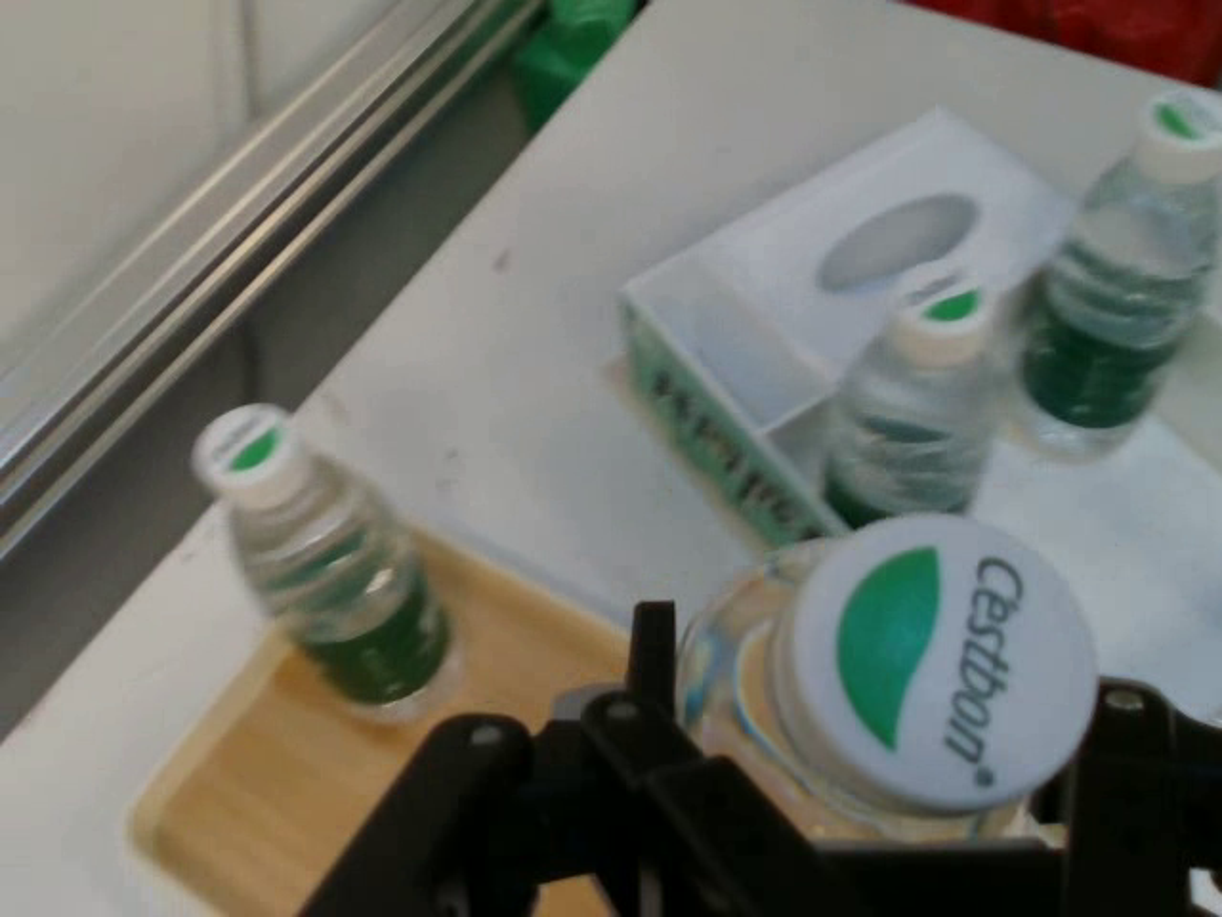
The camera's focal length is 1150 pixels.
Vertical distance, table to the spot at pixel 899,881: 14.6in
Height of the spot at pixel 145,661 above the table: 0.0in
